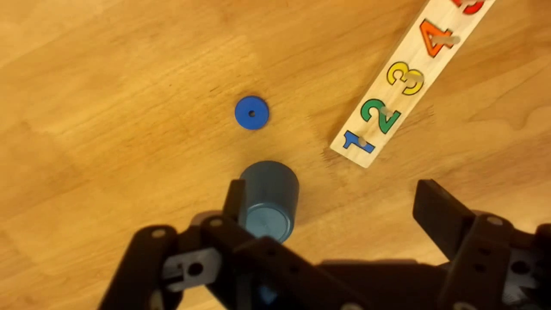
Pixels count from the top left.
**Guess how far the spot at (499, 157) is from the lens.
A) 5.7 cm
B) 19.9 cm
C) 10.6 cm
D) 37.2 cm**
D)

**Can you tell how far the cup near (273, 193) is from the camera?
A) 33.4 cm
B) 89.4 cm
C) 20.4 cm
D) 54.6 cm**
A)

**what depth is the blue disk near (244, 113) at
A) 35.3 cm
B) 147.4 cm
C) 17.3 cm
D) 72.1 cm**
A)

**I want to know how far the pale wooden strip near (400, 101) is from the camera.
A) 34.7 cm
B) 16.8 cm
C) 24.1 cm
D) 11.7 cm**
A)

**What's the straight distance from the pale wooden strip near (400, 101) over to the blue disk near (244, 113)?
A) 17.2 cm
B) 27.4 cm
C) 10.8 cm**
A)

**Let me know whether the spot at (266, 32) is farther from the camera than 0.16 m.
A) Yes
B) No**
A)

